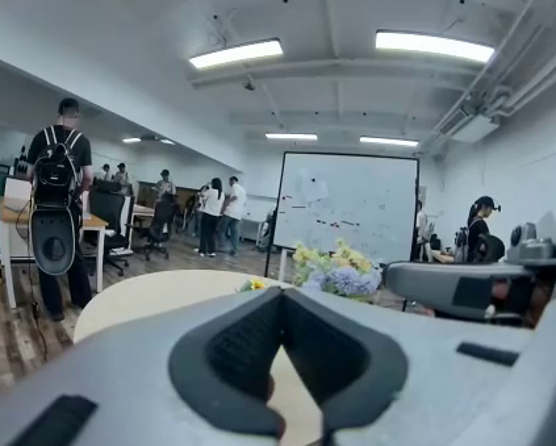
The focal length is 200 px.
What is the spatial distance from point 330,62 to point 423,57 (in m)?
1.338

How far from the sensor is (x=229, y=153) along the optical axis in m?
4.742

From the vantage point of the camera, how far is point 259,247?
197.15 inches

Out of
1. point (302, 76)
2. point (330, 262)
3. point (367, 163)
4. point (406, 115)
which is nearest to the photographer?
point (330, 262)

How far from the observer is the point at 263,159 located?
4.969 meters

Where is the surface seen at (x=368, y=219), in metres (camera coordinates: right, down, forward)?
(0.699, -0.017, 1.454)

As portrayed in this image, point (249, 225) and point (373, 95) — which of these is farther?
point (249, 225)

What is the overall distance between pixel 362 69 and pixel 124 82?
3.427 metres

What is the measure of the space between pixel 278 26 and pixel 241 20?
506mm

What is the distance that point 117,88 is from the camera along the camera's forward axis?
189.5 centimetres

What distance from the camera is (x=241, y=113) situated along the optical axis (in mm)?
4236

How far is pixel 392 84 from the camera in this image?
243.2 centimetres

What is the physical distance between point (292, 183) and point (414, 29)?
251.5cm

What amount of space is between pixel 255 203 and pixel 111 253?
3.407 meters

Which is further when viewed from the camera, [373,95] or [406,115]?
[406,115]

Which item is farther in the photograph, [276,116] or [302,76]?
[276,116]

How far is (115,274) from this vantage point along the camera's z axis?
6.636 feet

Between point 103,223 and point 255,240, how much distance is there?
3.931 m

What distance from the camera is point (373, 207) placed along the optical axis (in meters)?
1.436

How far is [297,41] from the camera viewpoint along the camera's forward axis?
2.033m

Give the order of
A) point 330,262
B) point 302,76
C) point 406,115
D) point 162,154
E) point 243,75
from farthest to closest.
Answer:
1. point 162,154
2. point 406,115
3. point 243,75
4. point 302,76
5. point 330,262

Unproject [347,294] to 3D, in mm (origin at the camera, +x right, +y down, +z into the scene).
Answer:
(141, 149, 393)

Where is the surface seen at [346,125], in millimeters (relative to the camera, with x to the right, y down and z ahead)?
(1429, -1991, 3642)
